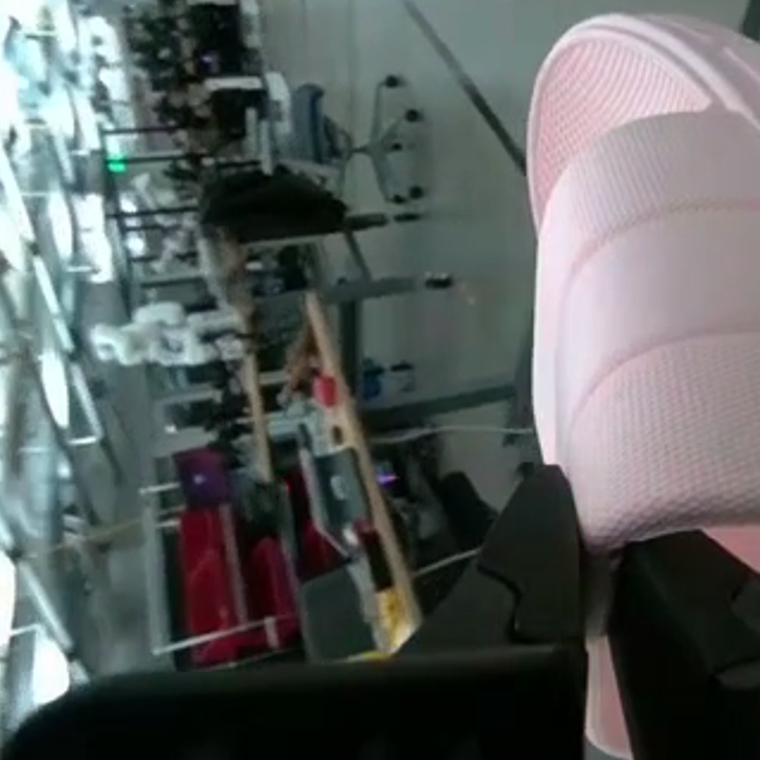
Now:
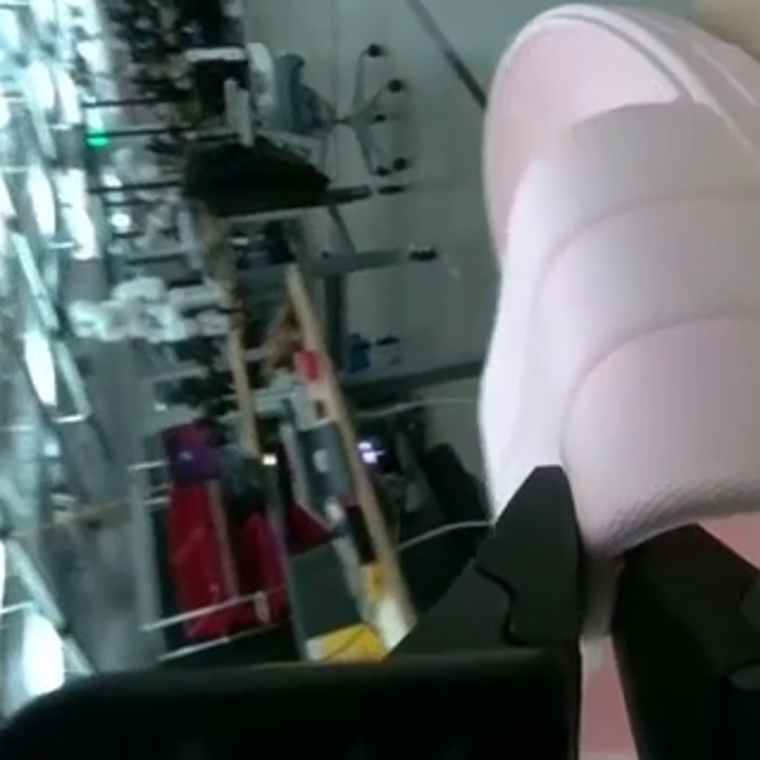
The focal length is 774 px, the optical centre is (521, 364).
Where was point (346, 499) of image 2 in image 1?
[362, 525]
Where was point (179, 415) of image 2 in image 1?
[192, 438]
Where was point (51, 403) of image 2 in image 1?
[65, 425]
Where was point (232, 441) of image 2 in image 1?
[244, 465]
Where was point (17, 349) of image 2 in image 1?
[34, 370]
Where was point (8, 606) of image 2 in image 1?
[17, 628]
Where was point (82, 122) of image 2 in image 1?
[101, 148]
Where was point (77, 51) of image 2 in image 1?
[98, 79]
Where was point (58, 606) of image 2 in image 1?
[66, 629]
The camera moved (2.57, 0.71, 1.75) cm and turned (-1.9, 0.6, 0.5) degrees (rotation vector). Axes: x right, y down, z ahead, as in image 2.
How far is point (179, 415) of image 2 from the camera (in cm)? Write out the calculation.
Match in image 1: (192, 438)
Lens distortion: small
With the camera's turn undone = (192, 438) rotated by (1.9, -0.6, -0.5) degrees = (184, 415)
Parallax in x = 184 - 179 = 5 px, too small to triangulate
Depth by eye ≈ 458.6 cm
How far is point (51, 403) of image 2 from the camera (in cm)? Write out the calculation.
Match in image 1: (65, 425)
Lens distortion: small
With the camera's turn undone = (65, 425) rotated by (1.9, -0.6, -0.5) degrees = (55, 404)
Parallax in x = 55 - 51 = 4 px, too small to triangulate
Depth by eye ≈ 466.6 cm
